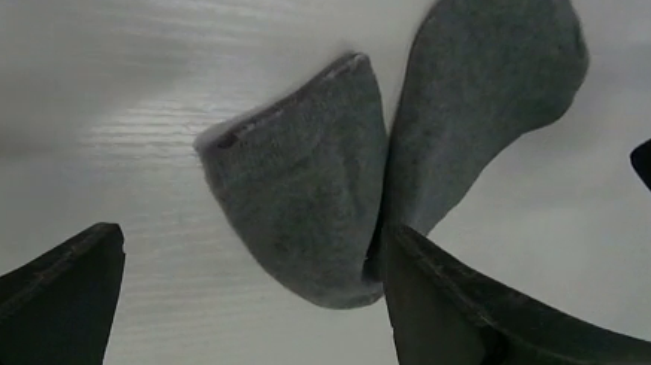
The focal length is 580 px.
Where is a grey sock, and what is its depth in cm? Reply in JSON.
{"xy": [292, 170], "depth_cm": 21.7}
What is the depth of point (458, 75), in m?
0.239
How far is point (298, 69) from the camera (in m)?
0.205
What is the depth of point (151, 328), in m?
0.219
